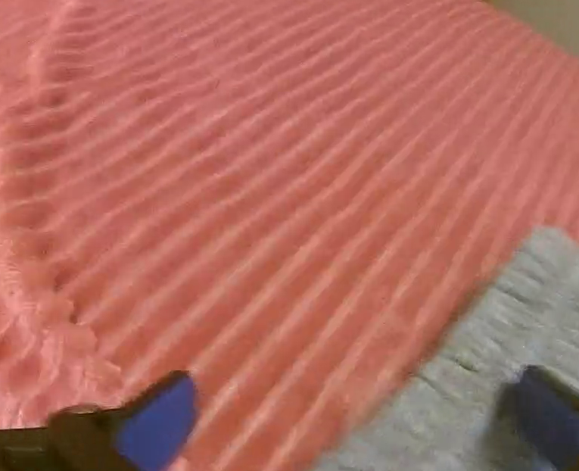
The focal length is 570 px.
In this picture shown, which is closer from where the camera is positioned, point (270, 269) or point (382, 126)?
point (270, 269)

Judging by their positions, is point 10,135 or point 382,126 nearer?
point 10,135

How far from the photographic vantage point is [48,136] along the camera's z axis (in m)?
0.22

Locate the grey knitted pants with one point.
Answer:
[563, 347]

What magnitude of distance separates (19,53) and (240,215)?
0.15 m

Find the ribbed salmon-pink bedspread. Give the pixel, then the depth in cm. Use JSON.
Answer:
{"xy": [200, 135], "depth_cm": 24.7}

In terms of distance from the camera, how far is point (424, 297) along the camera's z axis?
8.67 inches

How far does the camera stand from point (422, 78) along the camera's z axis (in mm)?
330

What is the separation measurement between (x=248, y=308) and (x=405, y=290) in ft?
0.21

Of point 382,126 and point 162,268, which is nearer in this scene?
point 162,268

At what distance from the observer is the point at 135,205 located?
0.21m

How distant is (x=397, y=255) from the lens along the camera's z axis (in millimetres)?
232

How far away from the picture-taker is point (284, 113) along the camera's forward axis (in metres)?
0.27

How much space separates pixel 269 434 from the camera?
0.16 m

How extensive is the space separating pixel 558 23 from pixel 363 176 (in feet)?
5.60

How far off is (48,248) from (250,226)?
3.05 inches

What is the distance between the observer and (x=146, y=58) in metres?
0.28

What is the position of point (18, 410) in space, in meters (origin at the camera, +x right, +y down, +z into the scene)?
(-0.079, 0.049, 0.145)

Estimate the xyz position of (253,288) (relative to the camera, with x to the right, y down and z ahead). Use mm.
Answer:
(-13, 19, 202)
